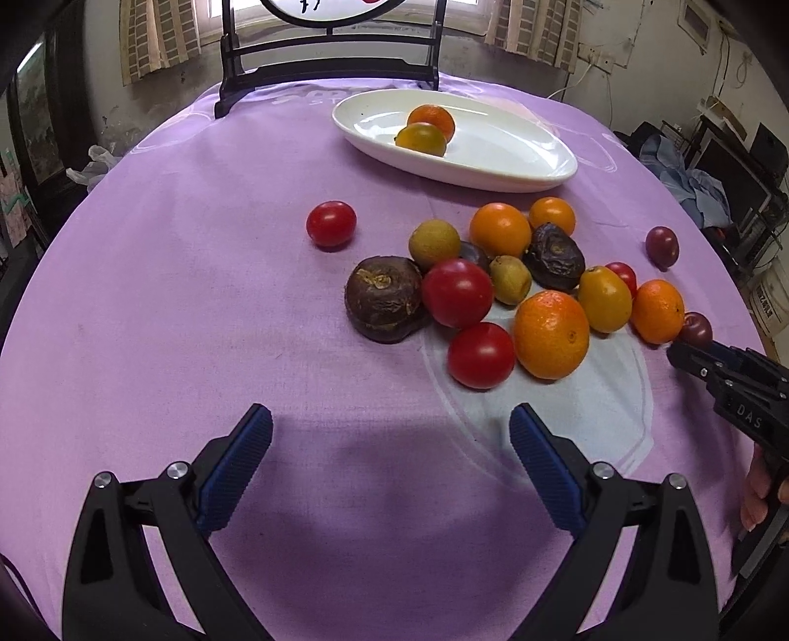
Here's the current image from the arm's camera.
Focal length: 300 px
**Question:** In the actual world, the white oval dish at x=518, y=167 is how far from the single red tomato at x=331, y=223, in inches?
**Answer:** around 8.4 in

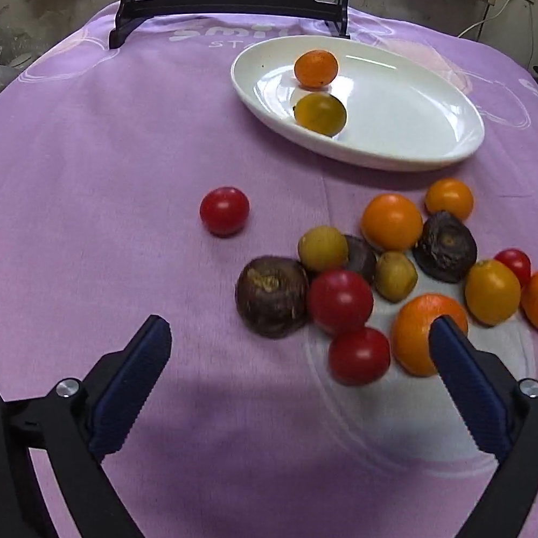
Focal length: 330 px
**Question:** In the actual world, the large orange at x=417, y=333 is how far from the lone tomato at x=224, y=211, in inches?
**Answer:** around 5.0 in

